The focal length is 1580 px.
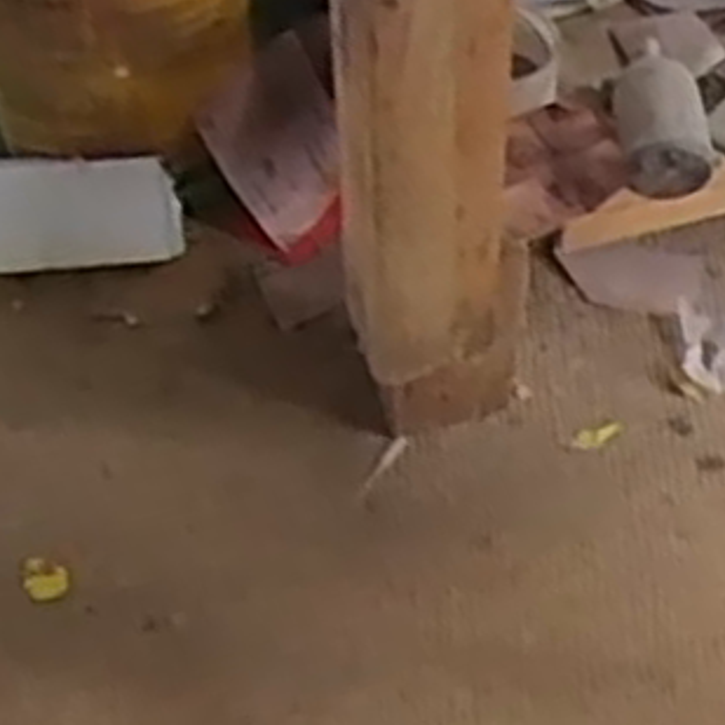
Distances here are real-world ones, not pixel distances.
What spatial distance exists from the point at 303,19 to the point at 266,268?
0.290 m

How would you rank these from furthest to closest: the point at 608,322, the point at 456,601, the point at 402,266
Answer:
the point at 608,322
the point at 456,601
the point at 402,266

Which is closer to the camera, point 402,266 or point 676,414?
point 402,266

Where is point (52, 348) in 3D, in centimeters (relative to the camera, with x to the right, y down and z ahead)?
(-23.0, -1.2, 120.0)

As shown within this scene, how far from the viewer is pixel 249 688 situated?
103.7 centimetres

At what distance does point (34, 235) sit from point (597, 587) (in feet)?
1.625

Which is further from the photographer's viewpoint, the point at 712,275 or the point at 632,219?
the point at 712,275

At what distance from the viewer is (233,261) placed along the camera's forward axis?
1.227 m

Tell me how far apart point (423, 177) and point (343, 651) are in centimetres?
33.8

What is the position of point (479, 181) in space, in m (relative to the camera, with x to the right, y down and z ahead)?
(0.069, -0.107, 0.926)

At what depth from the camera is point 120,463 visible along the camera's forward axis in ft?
3.729

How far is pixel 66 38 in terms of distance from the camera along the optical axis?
1114 mm

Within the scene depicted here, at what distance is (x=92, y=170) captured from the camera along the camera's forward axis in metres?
1.205

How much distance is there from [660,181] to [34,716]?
518 millimetres

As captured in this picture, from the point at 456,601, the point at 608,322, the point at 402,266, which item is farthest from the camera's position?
the point at 608,322

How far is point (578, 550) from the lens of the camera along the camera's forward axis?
1104 mm

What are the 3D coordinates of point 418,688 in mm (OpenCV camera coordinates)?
(37, 210, 1045)

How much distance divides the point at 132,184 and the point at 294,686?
0.405 m

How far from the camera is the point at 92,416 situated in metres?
1.165

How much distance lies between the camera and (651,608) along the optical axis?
1.073m

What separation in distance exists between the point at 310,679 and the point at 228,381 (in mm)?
251

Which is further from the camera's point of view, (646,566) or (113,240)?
(113,240)

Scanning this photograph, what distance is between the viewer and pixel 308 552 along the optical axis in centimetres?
109.9
